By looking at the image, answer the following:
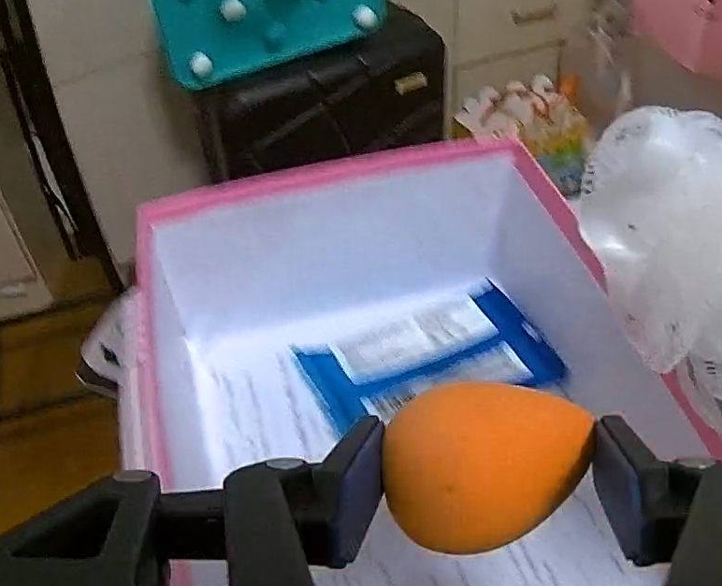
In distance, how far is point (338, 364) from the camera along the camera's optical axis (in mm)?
376

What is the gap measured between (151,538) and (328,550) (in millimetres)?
32

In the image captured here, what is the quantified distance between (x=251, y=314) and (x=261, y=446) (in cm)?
8.0

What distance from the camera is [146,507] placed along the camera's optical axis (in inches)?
3.60

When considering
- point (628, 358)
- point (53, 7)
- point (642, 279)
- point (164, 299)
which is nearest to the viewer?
point (642, 279)

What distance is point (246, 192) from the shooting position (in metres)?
0.347

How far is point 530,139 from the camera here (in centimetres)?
128.8

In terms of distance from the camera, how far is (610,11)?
48.05 inches

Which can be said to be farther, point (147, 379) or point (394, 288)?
point (394, 288)

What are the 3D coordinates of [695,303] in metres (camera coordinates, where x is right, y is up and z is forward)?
(0.062, -0.002, 0.121)

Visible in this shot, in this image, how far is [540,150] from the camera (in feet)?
4.310

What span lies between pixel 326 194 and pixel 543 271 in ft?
0.400

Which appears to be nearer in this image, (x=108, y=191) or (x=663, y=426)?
(x=663, y=426)

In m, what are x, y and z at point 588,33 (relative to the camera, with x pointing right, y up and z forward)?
(0.434, 0.513, 1.250)

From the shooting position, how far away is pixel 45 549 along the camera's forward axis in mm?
81

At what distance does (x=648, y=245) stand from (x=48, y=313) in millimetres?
1377

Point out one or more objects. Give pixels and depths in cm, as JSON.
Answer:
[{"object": "pink box", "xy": [327, 178], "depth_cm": 35.4}, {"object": "orange sponge", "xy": [486, 480], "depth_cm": 13.3}]

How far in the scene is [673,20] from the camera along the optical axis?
101.1 cm
